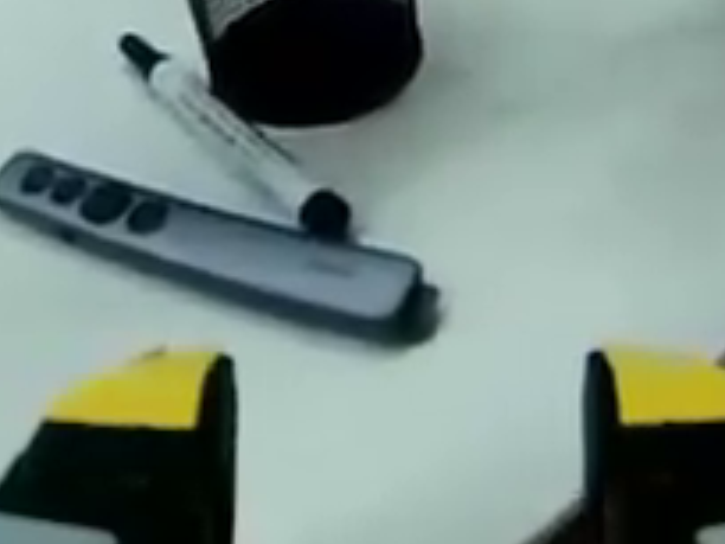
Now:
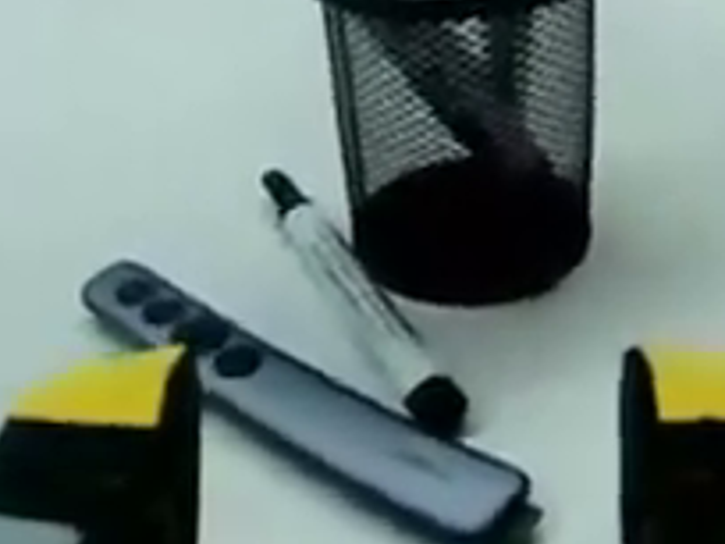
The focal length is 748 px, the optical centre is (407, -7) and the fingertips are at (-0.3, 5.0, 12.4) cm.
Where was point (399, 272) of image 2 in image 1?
[260, 103]
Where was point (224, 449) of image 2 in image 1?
[146, 293]
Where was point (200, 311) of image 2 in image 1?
[100, 180]
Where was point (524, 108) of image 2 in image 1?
out of view
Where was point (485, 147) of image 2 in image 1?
out of view
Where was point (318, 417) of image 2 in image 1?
[226, 248]
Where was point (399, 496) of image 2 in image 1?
[312, 298]
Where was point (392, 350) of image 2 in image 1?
[274, 175]
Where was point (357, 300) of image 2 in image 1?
[233, 138]
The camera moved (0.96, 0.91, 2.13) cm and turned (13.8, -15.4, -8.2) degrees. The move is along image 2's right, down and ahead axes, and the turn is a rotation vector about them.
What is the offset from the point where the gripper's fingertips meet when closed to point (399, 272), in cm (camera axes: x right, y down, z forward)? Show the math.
Match in image 1: (260, 103)
Lens distortion: too large to triangulate
Estimated depth ≈ 21.5 cm
Right of the camera ≈ -0.2 cm
Down from the camera ≈ 8.4 cm
From the fingertips = (right, down, depth) - fingertips = (-0.2, 8.4, 21.5) - (-0.3, 5.0, 12.4) = (0.1, 3.4, 9.1) cm
Between the fingers? no
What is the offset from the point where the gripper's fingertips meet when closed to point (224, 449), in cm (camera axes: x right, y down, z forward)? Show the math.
Match in image 1: (146, 293)
Lens distortion: large, but it mostly cancels out here
Corrected for the turn = (146, 293) rotated by (-13.8, 15.4, 8.2) degrees = (283, 469)
Shift in x = 283 - 224 = 59 px
Pixels from centre = 283 - 407 = -124 px
Depth = (focal length × move right - pixels from centre × move ahead) / shift = (748 × 0.96 - (-124) × 2.13) / 59 = (718.08 - (-264.12)) / 59 = 982.2 / 59 = 16.6 cm
Right of the camera ≈ -4.8 cm
Down from the camera ≈ 12.0 cm
From the fingertips = (right, down, depth) - fingertips = (-4.8, 12.0, 16.6) - (-0.3, 5.0, 12.4) = (-4.5, 7.0, 4.2) cm
Between the fingers? no
